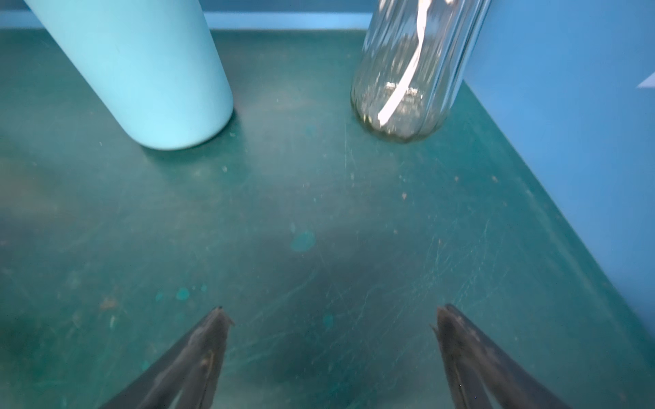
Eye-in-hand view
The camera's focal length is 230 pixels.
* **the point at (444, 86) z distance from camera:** 0.20 meters
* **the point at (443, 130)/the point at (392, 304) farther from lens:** the point at (443, 130)
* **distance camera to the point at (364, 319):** 0.16 meters
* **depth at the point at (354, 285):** 0.17 meters
